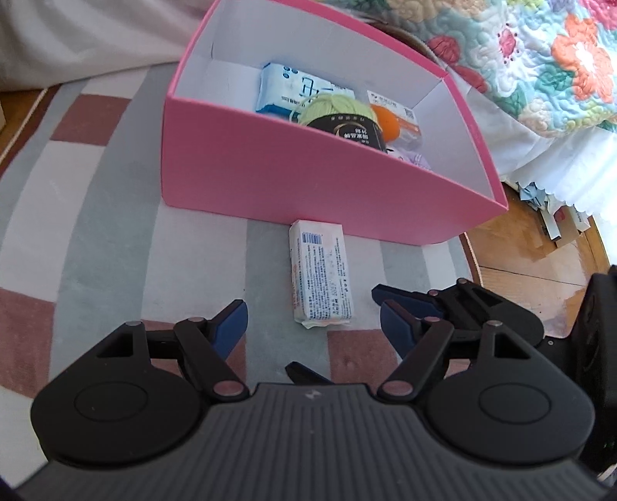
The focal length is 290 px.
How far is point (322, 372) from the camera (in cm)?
19.5
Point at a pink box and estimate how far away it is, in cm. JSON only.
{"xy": [230, 159], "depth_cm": 15.4}
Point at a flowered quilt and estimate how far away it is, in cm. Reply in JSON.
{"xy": [489, 44], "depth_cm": 23.8}
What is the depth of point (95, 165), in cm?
18.1
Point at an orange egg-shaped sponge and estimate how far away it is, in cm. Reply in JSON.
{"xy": [388, 122], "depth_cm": 28.0}
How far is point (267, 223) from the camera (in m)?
0.232
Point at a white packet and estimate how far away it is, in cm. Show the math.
Position in the image: (320, 270)
Opposite edges: (291, 275), (348, 270)
Apparent span = sqrt((348 - 291)^2 + (275 - 270)^2) = 57 px
Real span: about 4.5 cm
Depth = focal length * real span / apparent span = 290 * 4.5 / 57 = 22.9 cm
